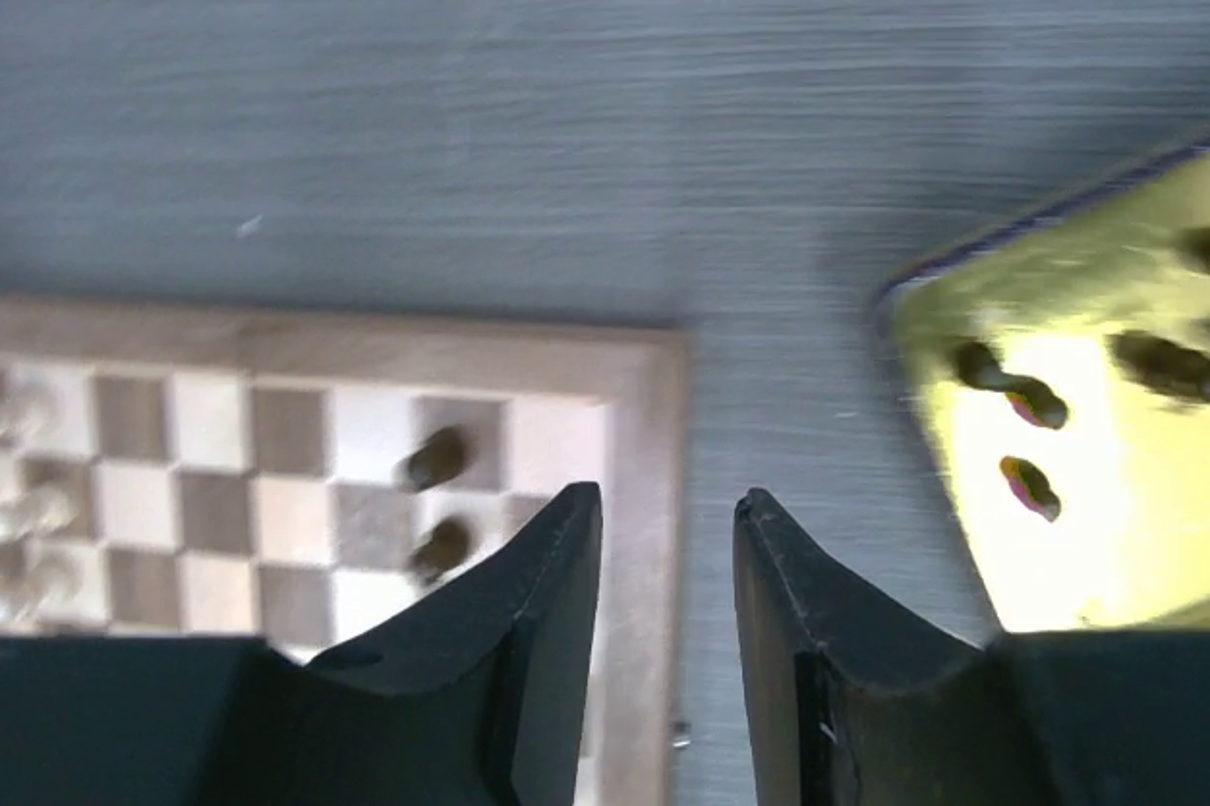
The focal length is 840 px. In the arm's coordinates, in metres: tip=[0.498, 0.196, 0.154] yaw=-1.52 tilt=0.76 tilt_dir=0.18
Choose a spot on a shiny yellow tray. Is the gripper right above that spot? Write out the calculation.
Shiny yellow tray: at (1183, 509)
Where the gripper would land: (715, 409)
Offset right in the image: about 0.151 m
Offset up in the image: about -0.030 m
Image right, in the arm's axes = (cos(yaw), sin(yaw)) = (cos(-1.52), sin(-1.52)) = (0.051, -0.999)
Image up, in the arm's axes = (-sin(yaw), cos(yaw)) = (0.999, 0.051)
Move = offset right * image right + offset up * image up = 0.151 * (0.051, -0.999) + (-0.030) * (0.999, 0.051) = (-0.022, -0.152) m
Goal = tip + move = (0.498, 0.196) + (-0.022, -0.152) = (0.476, 0.044) m
Length of the move = sqrt((-0.022)^2 + (-0.152)^2) = 0.154 m
Lined up (within 0.02 m)? 0.154 >= 0.02, so no
